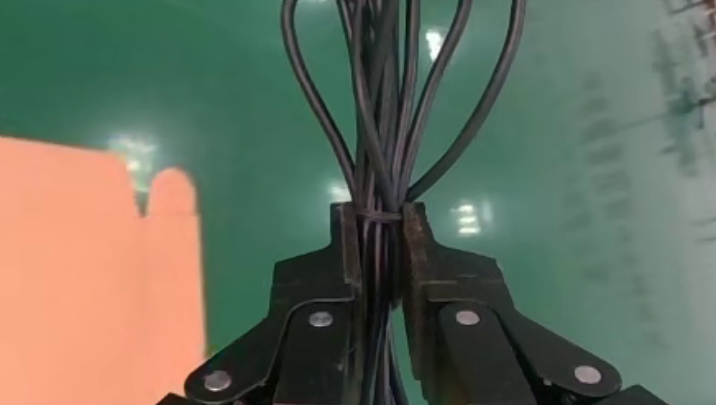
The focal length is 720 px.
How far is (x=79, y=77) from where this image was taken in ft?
2.01

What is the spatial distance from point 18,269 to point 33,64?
20.6cm

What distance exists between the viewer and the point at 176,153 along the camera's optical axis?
673mm

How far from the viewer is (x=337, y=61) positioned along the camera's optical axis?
0.96 m

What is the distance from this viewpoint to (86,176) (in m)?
0.51

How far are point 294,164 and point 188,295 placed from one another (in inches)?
11.30

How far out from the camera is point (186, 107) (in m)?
0.70

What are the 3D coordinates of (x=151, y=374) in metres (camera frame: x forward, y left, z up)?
(0.511, 0.150, -0.125)

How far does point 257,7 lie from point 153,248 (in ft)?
1.30

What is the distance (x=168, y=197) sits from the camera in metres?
0.56

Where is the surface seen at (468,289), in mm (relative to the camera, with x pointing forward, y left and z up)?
(122, -19, -15)

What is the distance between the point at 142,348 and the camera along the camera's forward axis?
0.51 metres

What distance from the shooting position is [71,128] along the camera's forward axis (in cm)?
59.3

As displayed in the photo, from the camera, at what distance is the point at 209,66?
0.74m

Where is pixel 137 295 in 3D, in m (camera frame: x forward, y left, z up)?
(0.516, 0.161, -0.069)

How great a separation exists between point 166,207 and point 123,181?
0.132 feet

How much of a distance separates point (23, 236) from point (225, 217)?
24.7 cm
